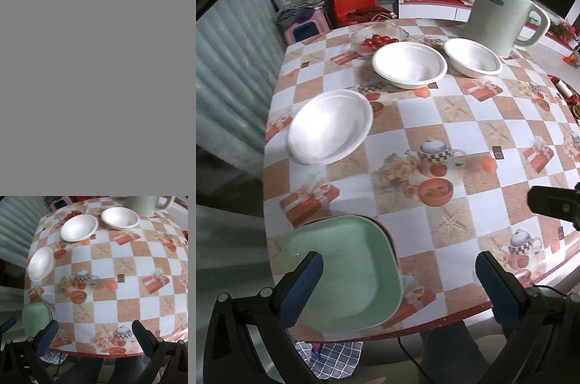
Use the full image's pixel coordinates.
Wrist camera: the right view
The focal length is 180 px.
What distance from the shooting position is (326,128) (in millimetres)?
280

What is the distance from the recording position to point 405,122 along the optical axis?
0.276 meters

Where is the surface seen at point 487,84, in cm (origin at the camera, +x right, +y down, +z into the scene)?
(20.4, -23.1, 29.1)

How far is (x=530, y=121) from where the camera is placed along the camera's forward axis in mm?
266

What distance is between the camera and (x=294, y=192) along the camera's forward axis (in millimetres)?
258

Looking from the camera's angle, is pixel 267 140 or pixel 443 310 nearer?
pixel 443 310

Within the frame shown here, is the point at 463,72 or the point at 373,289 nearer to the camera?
the point at 373,289

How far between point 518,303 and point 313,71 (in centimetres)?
47.3

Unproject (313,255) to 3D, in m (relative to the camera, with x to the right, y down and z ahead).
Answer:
(-0.044, 0.036, 0.096)

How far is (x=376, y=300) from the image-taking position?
212 mm

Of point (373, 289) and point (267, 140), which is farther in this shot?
point (267, 140)

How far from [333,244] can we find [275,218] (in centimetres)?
11.4

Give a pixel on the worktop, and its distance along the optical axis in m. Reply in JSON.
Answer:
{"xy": [462, 123], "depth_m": 0.271}

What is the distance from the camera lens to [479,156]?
257mm

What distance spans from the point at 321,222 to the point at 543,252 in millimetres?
355

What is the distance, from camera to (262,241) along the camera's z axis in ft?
1.910

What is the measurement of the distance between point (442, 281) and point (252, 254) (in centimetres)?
64.1

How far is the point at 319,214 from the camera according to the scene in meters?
0.249
